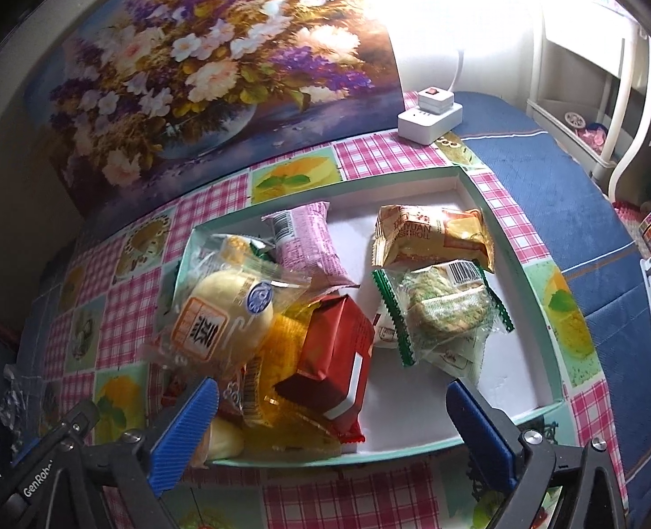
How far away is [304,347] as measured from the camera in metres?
0.15

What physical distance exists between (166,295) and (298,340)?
0.650ft

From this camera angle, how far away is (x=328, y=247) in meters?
0.21

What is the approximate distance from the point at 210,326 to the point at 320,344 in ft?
0.20

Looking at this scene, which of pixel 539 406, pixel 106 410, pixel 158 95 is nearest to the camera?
pixel 539 406

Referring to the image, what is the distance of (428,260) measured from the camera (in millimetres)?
203

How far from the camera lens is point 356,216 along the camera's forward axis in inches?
10.43

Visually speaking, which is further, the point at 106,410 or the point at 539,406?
the point at 106,410

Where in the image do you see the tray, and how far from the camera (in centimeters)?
(517, 281), 17.5 centimeters

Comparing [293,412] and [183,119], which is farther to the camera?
[183,119]

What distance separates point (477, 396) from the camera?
3.05 inches

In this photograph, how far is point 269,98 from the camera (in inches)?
12.41

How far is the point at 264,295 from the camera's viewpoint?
15.2 centimetres

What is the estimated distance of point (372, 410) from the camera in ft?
0.54

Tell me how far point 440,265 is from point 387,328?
55 millimetres

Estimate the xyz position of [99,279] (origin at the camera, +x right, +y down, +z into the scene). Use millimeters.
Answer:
(-373, 11, 341)

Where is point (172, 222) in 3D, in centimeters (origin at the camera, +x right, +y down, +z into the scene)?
(-22.0, -6.6, 35.2)

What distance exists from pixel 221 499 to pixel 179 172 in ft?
1.37
